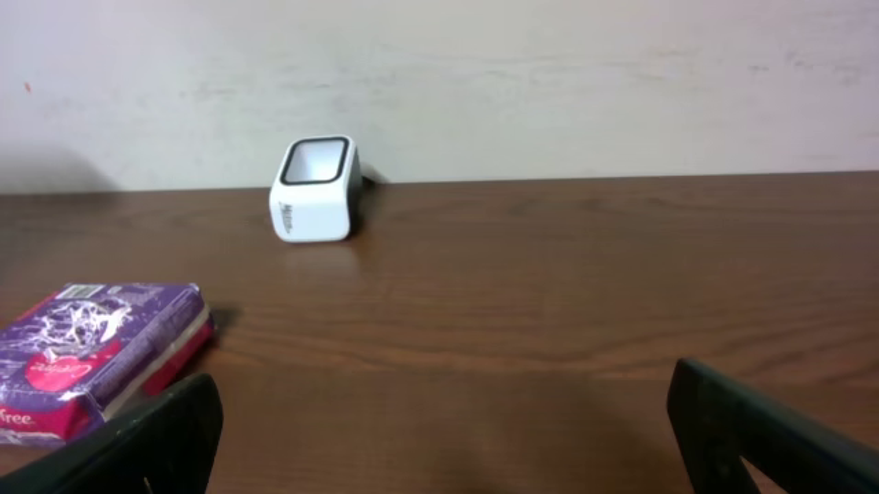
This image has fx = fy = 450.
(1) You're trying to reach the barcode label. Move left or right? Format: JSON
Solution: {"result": "left"}
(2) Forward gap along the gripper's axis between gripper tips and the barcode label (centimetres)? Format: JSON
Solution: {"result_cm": 23.1}
